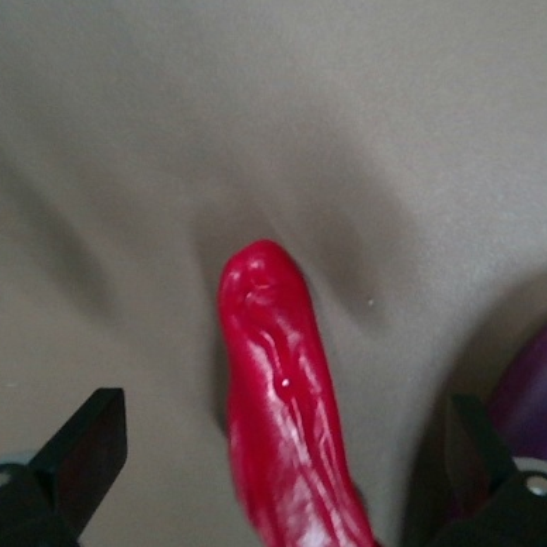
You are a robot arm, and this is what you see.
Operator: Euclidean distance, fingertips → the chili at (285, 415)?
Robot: The gap is 8 millimetres.
